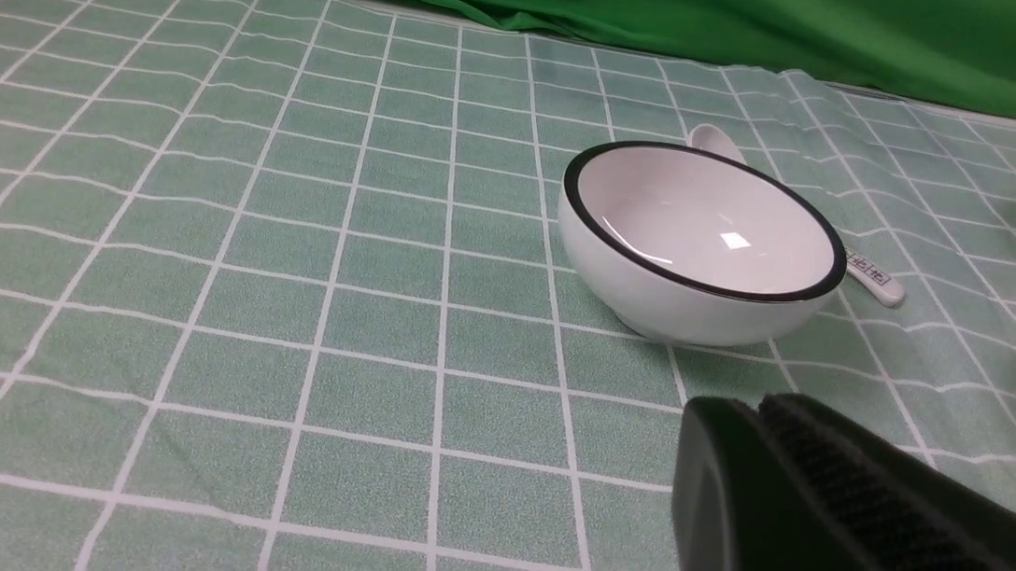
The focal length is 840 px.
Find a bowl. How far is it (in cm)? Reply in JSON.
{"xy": [706, 252], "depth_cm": 38.3}
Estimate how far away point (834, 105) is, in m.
0.588
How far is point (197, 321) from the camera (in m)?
0.325
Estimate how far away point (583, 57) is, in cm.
60.6
